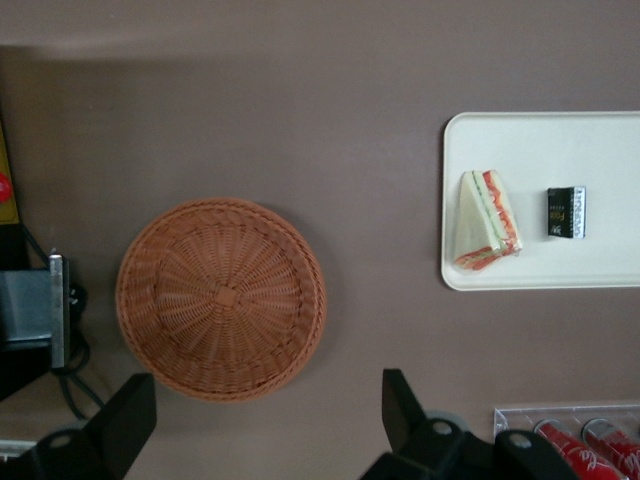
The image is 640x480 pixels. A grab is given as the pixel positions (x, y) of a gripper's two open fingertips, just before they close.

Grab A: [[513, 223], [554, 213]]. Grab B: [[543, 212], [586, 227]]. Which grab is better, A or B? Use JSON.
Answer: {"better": "B", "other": "finger_hits_object"}

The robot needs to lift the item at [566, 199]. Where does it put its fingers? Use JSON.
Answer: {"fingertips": [[567, 239], [568, 183]]}

